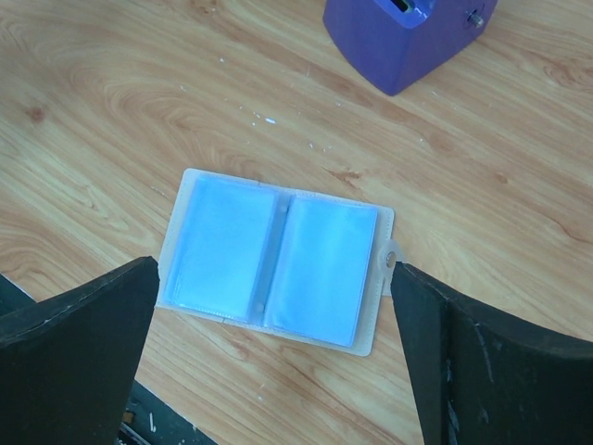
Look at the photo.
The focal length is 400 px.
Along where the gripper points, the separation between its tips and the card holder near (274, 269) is 7 cm.
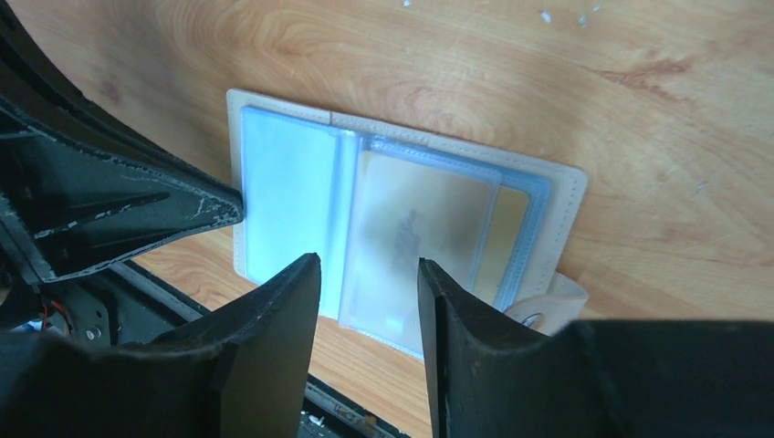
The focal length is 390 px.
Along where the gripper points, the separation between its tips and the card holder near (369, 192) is 3 cm.
